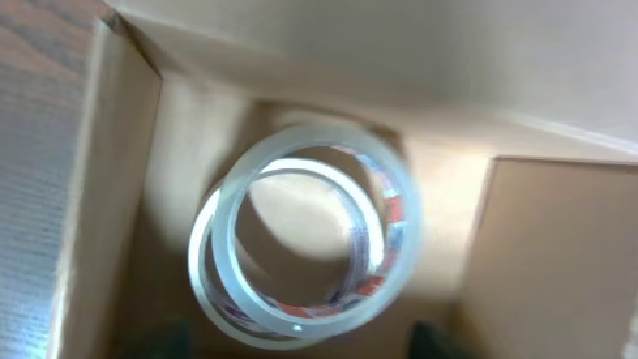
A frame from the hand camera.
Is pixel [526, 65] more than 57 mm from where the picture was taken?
yes
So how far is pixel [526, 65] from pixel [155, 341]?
I get 13 cm.
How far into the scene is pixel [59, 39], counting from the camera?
18 cm.
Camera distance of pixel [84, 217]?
The camera is 10 cm from pixel [84, 217].
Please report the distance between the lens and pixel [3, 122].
Depth: 18 cm.
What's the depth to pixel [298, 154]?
Roughly 21 cm from the viewpoint.
